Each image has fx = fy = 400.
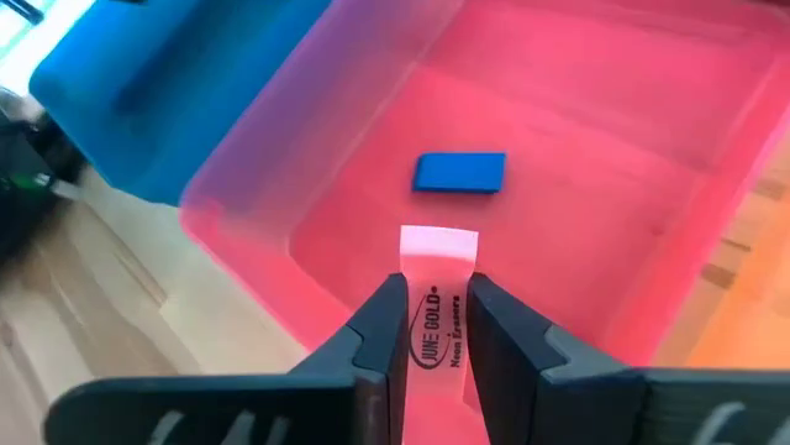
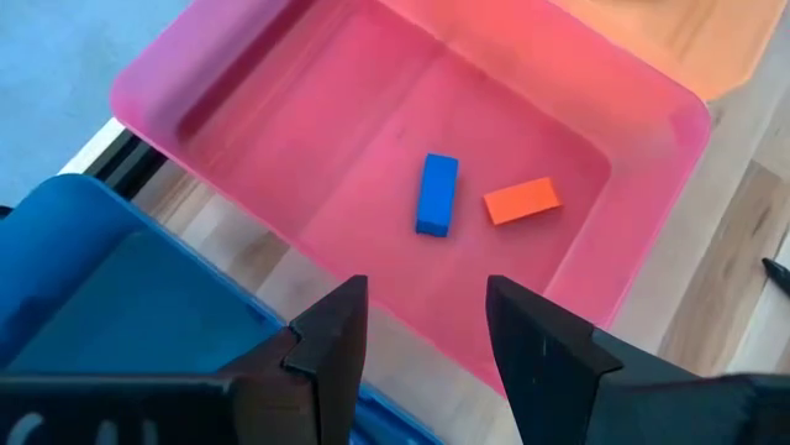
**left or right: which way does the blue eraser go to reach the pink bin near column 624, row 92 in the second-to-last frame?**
Right

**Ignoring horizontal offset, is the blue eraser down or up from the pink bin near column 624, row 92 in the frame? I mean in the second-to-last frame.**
Down

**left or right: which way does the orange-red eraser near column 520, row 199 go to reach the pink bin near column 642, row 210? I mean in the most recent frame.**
Right

